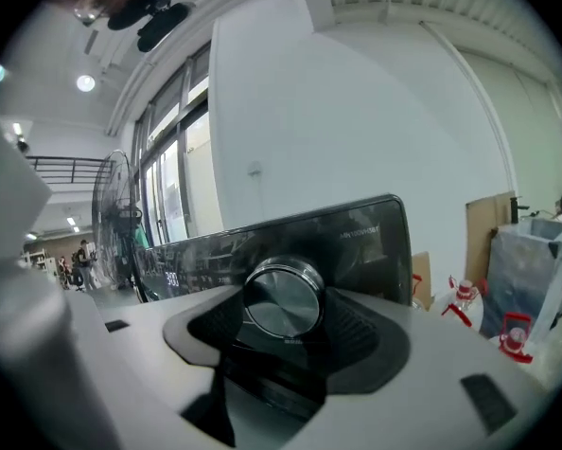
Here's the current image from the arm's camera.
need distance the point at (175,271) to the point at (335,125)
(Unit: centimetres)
Around 101.7 centimetres.

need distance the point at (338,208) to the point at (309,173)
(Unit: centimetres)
Around 83.1 centimetres.

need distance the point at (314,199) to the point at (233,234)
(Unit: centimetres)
Around 80.7 centimetres.

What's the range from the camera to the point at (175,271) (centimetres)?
Looks like 14.3 centimetres.

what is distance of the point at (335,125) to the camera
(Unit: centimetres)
Close to 74.7 centimetres.

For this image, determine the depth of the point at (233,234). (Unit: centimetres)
Approximately 11.4 centimetres.

